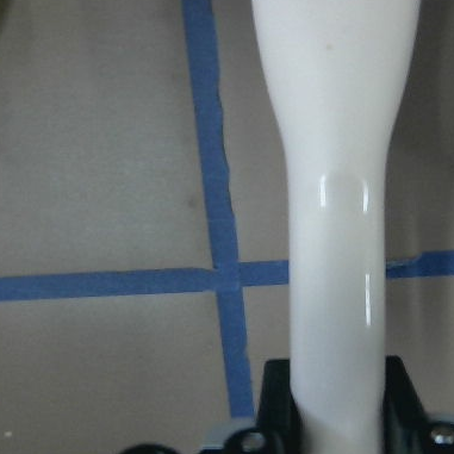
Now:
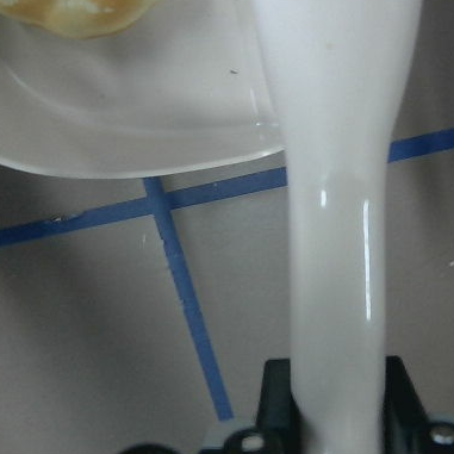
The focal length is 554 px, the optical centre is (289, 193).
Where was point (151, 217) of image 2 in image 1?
out of view
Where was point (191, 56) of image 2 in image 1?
out of view
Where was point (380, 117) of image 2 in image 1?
moved
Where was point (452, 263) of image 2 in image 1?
[10, 430]
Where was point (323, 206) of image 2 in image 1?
moved
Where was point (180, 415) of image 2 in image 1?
out of view
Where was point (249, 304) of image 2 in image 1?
out of view
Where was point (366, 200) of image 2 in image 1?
moved
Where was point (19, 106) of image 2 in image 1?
out of view
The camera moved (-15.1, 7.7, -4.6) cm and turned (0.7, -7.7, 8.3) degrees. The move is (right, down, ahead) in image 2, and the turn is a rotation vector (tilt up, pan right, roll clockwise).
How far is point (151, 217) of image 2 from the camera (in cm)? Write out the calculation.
Match in image 1: out of view, so can't triangulate
Depth ≈ 29.1 cm
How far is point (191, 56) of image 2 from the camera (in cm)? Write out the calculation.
Match in image 1: out of view, so can't triangulate
Depth ≈ 26.2 cm
